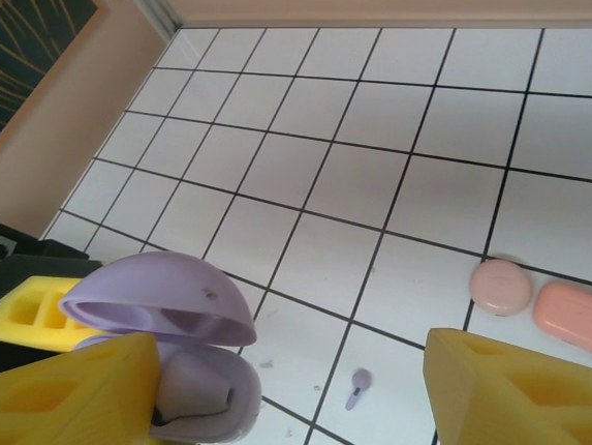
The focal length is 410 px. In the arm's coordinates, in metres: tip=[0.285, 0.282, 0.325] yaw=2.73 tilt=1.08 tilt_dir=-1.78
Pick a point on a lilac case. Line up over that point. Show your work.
Lilac case: at (173, 295)
Where the gripper would land: (425, 433)
Gap right in the picture ≈ -0.021 m
Gap up in the picture ≈ 0.010 m
Picture right, in the arm's axes = (cos(yaw), sin(yaw)) = (cos(2.73), sin(2.73)) = (-0.916, 0.400)
Picture up, in the arm's axes = (-sin(yaw), cos(yaw)) = (-0.400, -0.916)
Move = gap right * picture right + gap up * picture up = -0.021 * (-0.916, 0.400) + 0.010 * (-0.400, -0.916) = (0.015, -0.018) m
Goal = tip + move = (0.285, 0.282) + (0.015, -0.018) = (0.300, 0.264) m
Length of the move = sqrt(0.015^2 + (-0.018)^2) = 0.023 m
Lined up to begin with (within 0.02 m)? 0.023 >= 0.02, so no
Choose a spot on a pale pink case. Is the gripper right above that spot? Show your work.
Pale pink case: at (577, 316)
Where the gripper would land: (425, 433)
Gap right in the picture ≈ 0.132 m
Gap up in the picture ≈ 0.075 m
Picture right, in the arm's axes = (cos(yaw), sin(yaw)) = (cos(2.73), sin(2.73)) = (-0.916, 0.400)
Picture up, in the arm's axes = (-sin(yaw), cos(yaw)) = (-0.400, -0.916)
Move = gap right * picture right + gap up * picture up = 0.132 * (-0.916, 0.400) + 0.075 * (-0.400, -0.916) = (-0.151, -0.016) m
Goal = tip + move = (0.285, 0.282) + (-0.151, -0.016) = (0.134, 0.266) m
Length of the move = sqrt((-0.151)^2 + (-0.016)^2) = 0.152 m
Lined up (within 0.02 m)? 0.152 >= 0.02, so no
